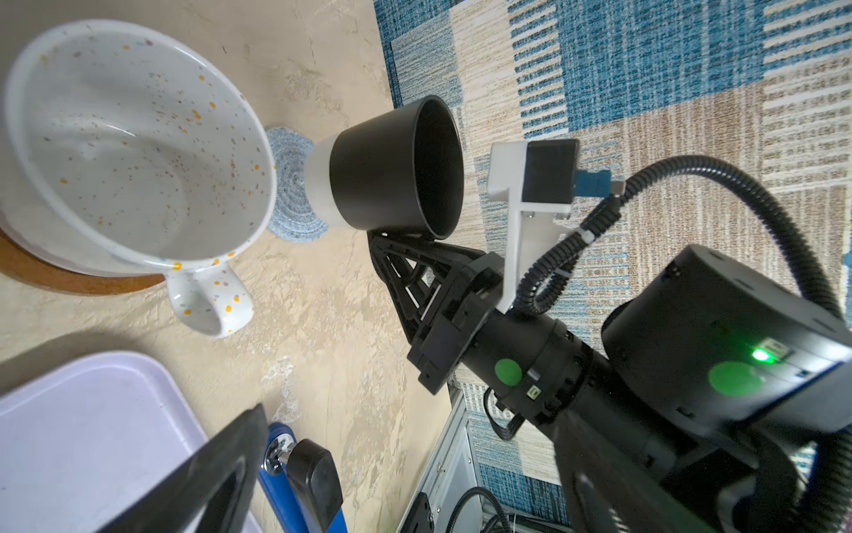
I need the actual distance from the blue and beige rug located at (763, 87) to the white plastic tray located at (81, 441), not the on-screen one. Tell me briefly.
Around 0.651 m.
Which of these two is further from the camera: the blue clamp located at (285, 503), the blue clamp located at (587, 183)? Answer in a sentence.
That's the blue clamp located at (285, 503).
